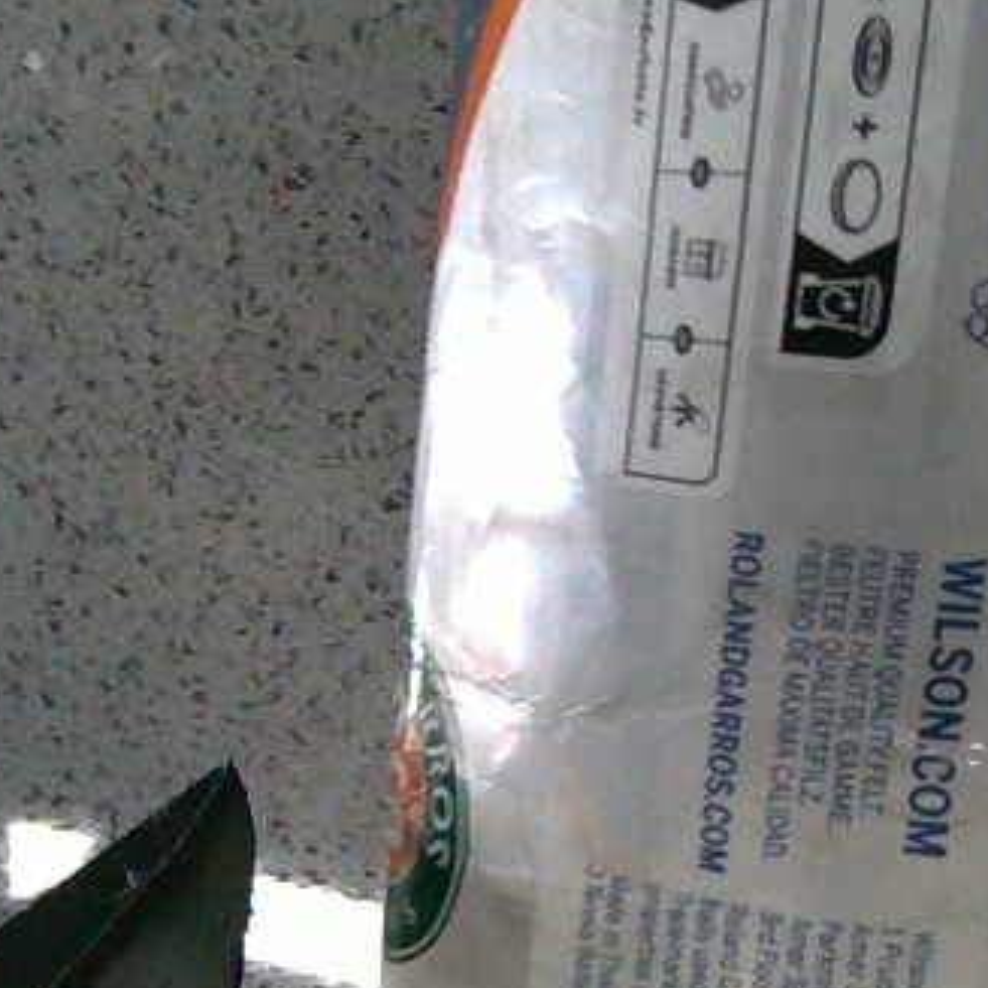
[INFO] fingertips to the can at (874,530): 1.4 inches
